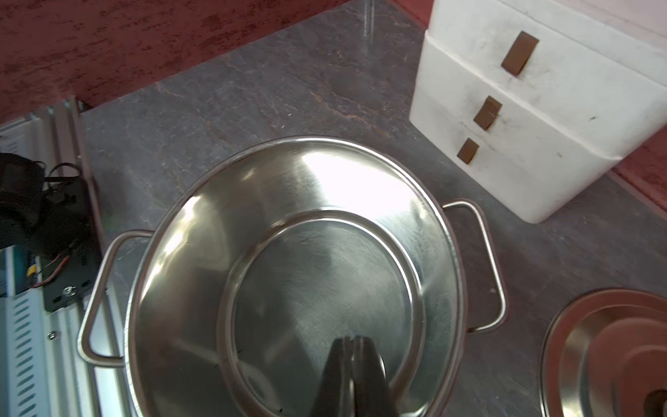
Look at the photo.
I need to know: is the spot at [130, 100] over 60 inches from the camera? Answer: No
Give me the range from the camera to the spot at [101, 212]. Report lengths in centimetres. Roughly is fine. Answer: 47 centimetres
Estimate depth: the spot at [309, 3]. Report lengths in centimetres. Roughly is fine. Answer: 69 centimetres
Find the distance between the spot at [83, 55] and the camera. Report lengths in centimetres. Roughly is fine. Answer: 55 centimetres
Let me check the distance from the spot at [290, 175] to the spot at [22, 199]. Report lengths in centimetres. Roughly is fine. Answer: 30 centimetres
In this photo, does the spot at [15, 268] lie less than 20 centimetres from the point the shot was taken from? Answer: No
